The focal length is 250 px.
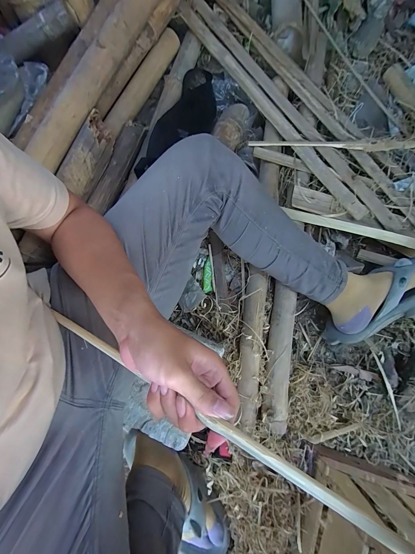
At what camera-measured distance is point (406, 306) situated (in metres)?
0.500

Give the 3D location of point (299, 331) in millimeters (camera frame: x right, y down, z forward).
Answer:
(220, 131, 588)

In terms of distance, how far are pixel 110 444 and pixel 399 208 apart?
725mm

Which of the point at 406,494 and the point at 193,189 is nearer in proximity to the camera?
the point at 193,189

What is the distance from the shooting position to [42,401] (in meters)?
0.264

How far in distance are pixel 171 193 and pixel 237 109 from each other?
0.377 metres

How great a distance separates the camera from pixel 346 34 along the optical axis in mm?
664

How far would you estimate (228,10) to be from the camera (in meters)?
0.599

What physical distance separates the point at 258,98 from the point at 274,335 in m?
0.560

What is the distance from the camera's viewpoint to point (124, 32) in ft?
1.634

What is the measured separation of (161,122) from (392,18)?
0.812 m

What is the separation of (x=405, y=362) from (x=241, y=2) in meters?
0.936

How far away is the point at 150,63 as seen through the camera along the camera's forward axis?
591 millimetres

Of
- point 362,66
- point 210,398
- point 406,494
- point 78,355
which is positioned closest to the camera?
point 210,398

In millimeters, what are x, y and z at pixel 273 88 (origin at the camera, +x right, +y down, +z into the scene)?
(161, -458, 597)

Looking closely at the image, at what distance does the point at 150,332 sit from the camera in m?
0.221

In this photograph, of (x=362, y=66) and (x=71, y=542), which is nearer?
(x=71, y=542)

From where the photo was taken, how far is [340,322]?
510mm

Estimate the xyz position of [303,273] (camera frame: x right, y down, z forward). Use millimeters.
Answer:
(186, -6, 476)

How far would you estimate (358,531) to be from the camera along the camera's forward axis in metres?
0.323

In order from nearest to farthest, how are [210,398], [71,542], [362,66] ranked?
[210,398] < [71,542] < [362,66]

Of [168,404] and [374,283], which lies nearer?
[168,404]

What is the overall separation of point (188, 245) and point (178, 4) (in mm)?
628
